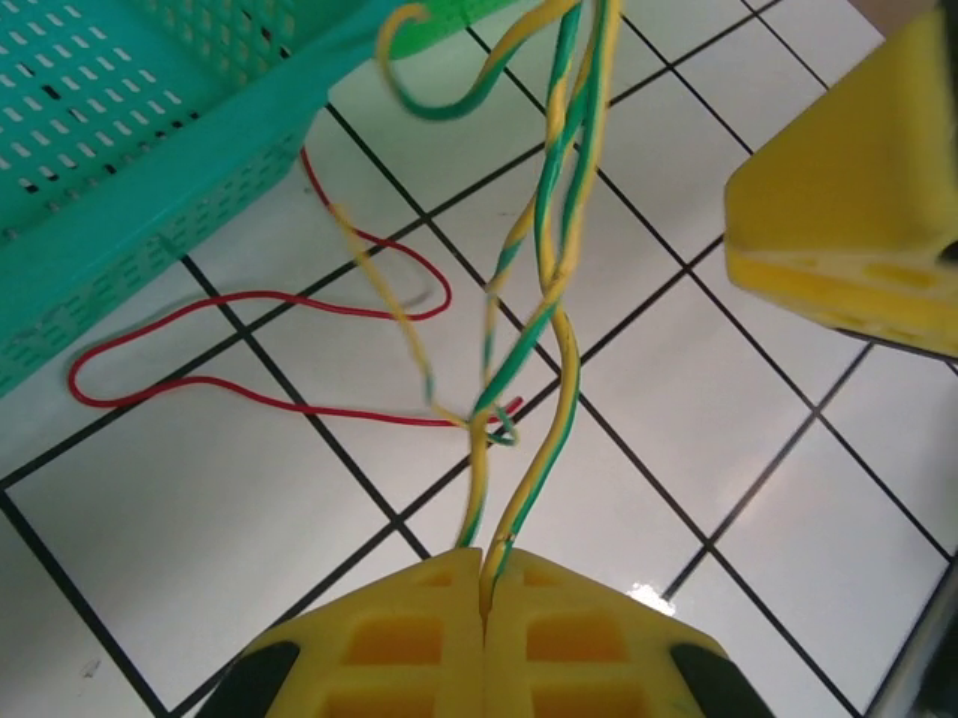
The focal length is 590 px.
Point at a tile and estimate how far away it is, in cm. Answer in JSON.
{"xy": [846, 584], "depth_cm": 27.8}
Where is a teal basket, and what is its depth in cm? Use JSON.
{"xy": [154, 112], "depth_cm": 26.1}
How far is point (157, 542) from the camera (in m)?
0.21
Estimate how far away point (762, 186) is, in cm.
10.0
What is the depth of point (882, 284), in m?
0.10
